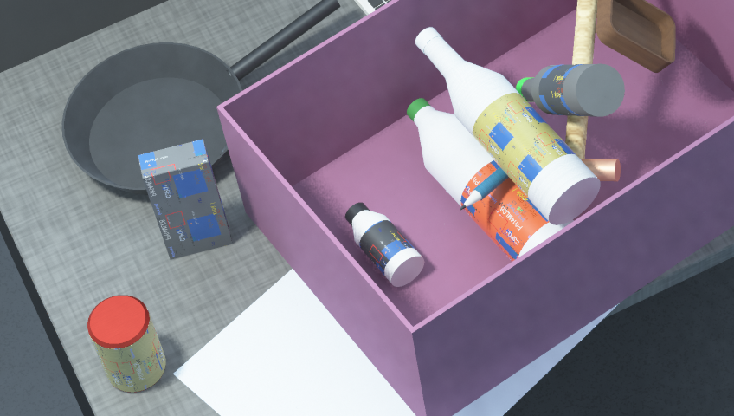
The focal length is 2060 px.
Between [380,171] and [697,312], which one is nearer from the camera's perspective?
[380,171]

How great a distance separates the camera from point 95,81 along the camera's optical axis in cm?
272.4

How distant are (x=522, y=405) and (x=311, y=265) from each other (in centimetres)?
107.0

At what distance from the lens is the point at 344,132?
102.95 inches

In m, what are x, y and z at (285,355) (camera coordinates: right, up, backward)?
(-0.099, -0.178, -2.487)

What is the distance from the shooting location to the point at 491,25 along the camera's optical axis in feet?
8.70

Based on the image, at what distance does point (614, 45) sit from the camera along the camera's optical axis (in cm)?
247.9

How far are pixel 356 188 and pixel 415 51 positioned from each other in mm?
189

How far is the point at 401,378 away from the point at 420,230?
251 millimetres

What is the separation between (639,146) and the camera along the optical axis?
2.60 metres

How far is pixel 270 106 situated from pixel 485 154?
268 mm

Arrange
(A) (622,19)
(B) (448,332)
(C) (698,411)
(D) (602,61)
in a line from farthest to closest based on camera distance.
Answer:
(C) (698,411) > (D) (602,61) > (A) (622,19) > (B) (448,332)

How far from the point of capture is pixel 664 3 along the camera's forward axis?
266.9cm

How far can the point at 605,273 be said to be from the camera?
2.40 meters

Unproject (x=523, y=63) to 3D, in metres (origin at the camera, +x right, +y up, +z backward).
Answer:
(0.205, 0.189, -2.700)

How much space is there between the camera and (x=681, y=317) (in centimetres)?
351.1

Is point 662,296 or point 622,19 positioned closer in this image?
point 622,19
